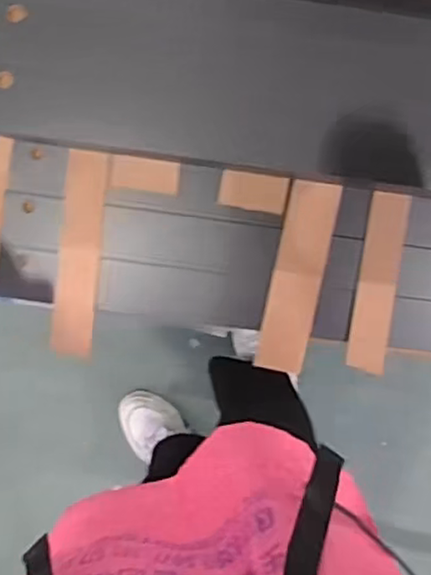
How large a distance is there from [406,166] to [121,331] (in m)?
0.828

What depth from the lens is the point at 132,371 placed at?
4.312 ft

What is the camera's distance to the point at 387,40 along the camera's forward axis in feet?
2.219

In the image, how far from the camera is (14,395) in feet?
4.426

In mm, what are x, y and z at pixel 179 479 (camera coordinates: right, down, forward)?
(-40, 215, 772)

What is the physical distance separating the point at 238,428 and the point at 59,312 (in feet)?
0.793

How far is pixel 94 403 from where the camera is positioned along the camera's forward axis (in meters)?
1.333

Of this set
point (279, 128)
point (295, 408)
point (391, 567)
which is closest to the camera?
point (391, 567)

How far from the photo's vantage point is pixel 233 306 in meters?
1.255

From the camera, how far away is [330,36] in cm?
69.1

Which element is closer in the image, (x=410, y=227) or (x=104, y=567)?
(x=104, y=567)

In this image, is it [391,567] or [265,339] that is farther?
[265,339]

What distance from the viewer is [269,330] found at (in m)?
0.767

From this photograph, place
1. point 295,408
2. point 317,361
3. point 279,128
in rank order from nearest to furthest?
point 279,128
point 295,408
point 317,361

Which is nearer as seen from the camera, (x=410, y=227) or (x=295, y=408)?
(x=410, y=227)

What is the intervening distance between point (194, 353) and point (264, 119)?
65.3 centimetres

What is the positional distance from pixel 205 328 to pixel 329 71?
66.7cm

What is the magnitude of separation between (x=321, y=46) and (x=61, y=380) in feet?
2.928

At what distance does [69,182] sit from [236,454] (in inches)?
13.83

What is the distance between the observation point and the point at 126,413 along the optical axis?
126.1cm

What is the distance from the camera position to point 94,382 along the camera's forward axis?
1.333m

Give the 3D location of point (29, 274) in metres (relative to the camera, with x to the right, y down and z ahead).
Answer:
(-0.213, -0.017, 0.764)

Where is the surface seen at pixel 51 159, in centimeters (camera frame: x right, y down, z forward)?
(-18.7, -14.8, 74.2)
